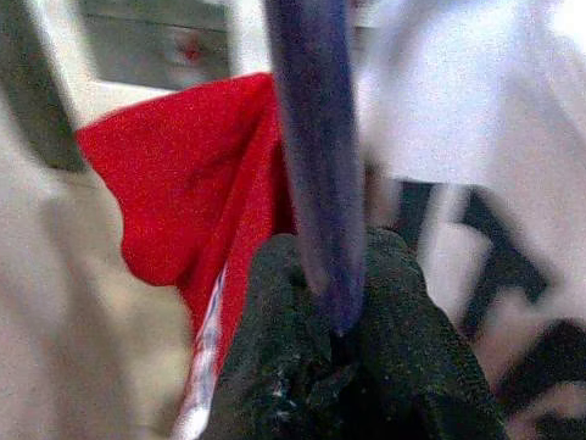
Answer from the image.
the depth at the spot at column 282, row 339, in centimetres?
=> That's 6.3 centimetres.
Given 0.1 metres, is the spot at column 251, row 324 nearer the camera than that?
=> Yep.
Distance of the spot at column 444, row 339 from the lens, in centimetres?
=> About 6.3 centimetres.
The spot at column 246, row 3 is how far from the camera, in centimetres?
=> I'd estimate 51.8 centimetres.
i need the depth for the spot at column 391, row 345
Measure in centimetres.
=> 6.1 centimetres.
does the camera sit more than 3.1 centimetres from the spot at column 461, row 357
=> Yep.
